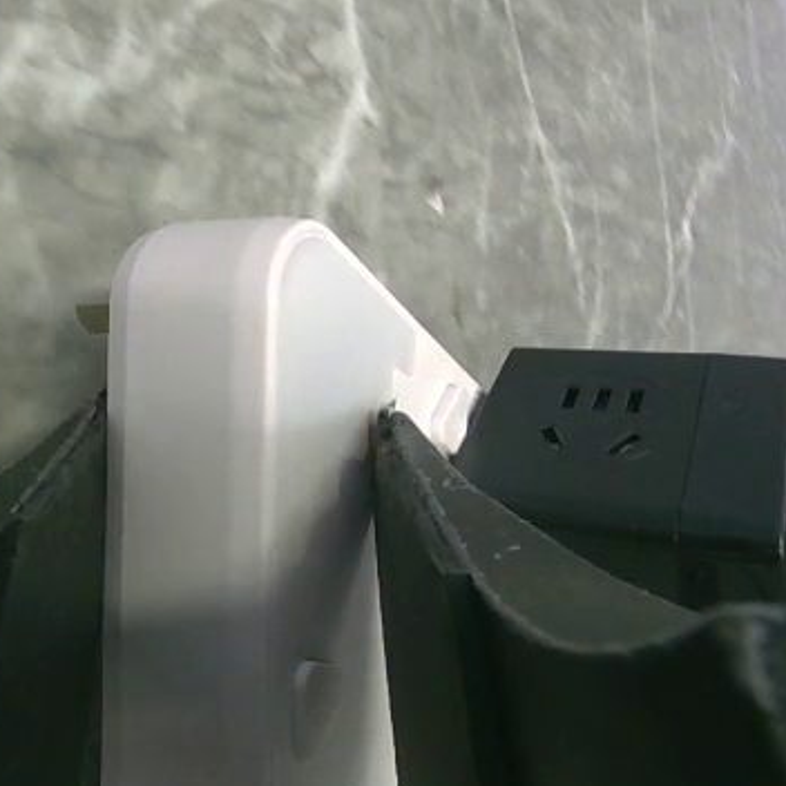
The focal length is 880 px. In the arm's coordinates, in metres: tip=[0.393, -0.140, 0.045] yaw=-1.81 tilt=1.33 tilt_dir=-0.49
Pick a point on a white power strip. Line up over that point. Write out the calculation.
White power strip: pixel (260, 349)
Spot straight below the gripper: (250, 426)
Offset right in the image ≈ -0.020 m
Offset up in the image ≈ 0.004 m
Image right, in the arm's axes = (cos(yaw), sin(yaw)) = (cos(-1.81), sin(-1.81)) = (-0.237, -0.972)
Image up, in the arm's axes = (-sin(yaw), cos(yaw)) = (0.972, -0.237)
Move = offset right × image right + offset up × image up = -0.020 × (-0.237, -0.972) + 0.004 × (0.972, -0.237) = (0.009, 0.018) m
Goal = tip + move = (0.393, -0.140) + (0.009, 0.018) = (0.402, -0.122) m
Length of the move = √(0.009² + 0.018²) = 0.02012 m
Lined up before the move (within 0.02 m)? 0.02012 ≥ 0.02, so no
